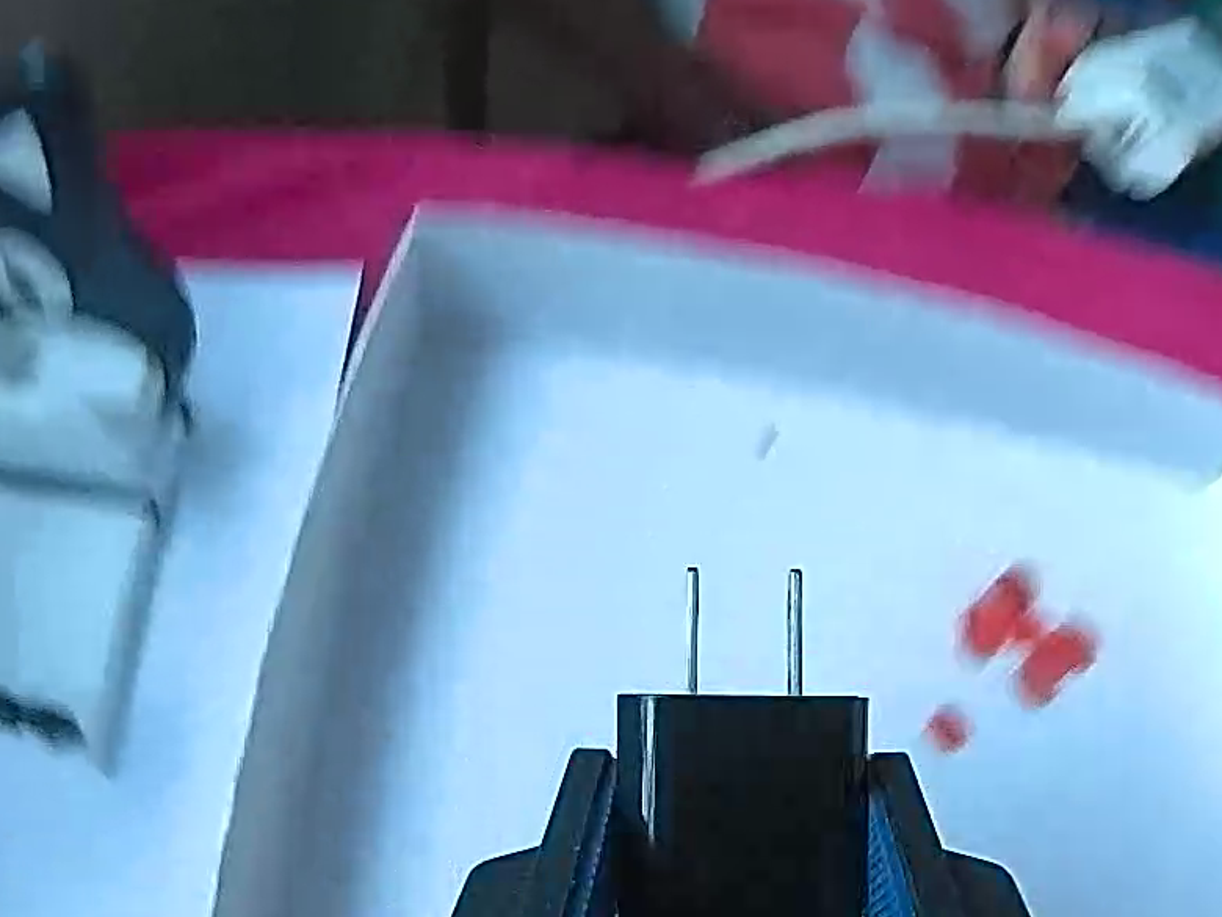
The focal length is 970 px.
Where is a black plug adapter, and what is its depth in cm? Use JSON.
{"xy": [741, 798], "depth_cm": 10.4}
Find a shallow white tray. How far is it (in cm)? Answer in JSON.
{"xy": [575, 416], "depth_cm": 24.4}
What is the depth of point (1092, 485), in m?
0.270
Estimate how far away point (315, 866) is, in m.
0.189
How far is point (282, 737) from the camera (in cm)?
18.0
